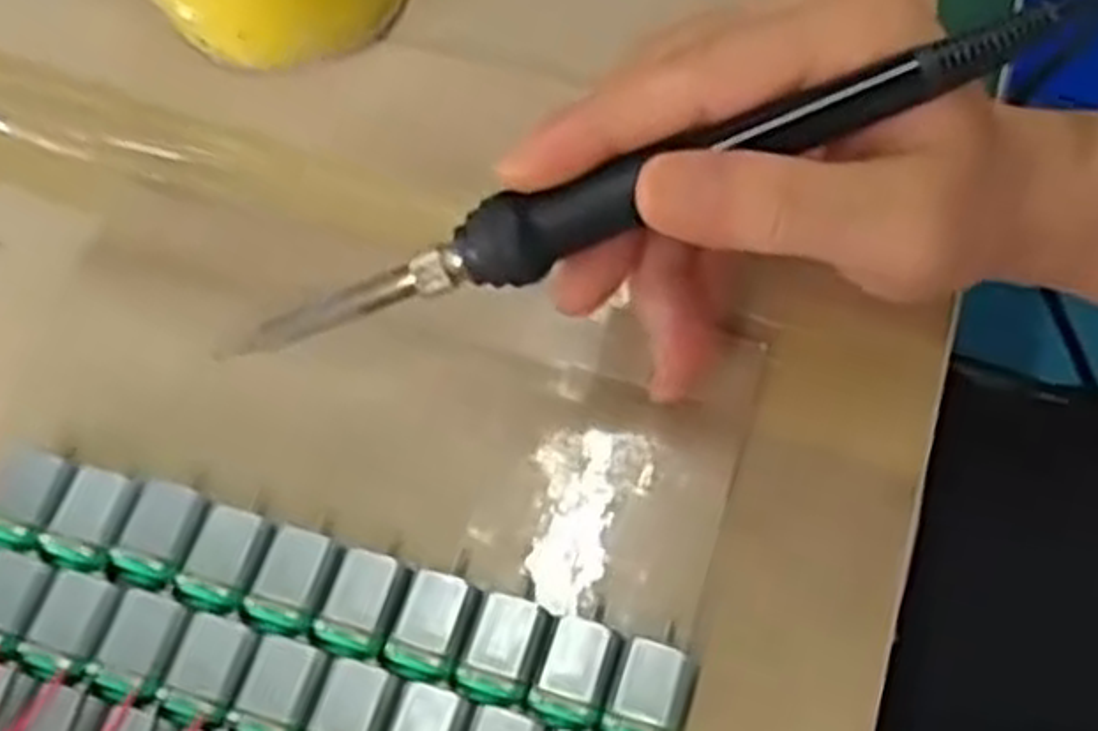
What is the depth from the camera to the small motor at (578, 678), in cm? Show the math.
Edges: (590, 620), (556, 725)
Real span parallel to the image plane ≈ 2.8 cm
Span in the image = √((590 − 556)² + (725 − 620)²) = 110 px
Focal length ≈ 1240 px
Depth = focal length × real span ÷ span in the image = 1240 × 2.8 ÷ 110 = 31.6 cm
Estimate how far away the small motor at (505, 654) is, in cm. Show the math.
Edges: (517, 596), (485, 702)
Real span parallel to the image plane ≈ 2.9 cm
Span in the image = √((517 − 485)² + (702 − 596)²) = 111 px
Depth = focal length × real span ÷ span in the image = 1240 × 2.9 ÷ 111 = 32.4 cm
